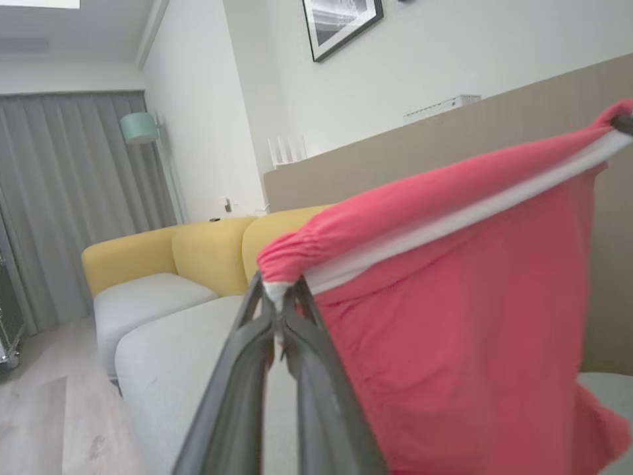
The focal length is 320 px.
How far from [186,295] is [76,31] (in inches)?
92.63

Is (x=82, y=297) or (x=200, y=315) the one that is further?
(x=82, y=297)

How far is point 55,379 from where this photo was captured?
1.52 metres

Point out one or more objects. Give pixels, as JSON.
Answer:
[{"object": "held red garment", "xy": [448, 317]}]

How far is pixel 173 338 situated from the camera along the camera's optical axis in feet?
3.18

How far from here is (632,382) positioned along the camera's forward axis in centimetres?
54.5

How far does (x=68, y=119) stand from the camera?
2.60 metres

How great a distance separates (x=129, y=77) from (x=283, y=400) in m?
3.34

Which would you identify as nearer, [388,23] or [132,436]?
[132,436]

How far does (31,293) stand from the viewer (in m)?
2.37

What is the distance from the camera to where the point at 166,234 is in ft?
7.69

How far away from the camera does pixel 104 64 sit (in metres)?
2.72

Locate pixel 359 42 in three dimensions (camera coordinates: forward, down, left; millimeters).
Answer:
(1416, -824, -176)

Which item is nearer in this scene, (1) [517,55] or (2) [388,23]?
(1) [517,55]

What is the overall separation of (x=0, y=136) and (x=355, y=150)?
9.618ft

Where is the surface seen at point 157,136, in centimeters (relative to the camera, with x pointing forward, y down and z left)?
(263.0, -86.1, 135.1)

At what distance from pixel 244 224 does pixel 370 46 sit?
0.93 metres

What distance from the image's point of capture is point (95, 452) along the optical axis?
37.98 inches
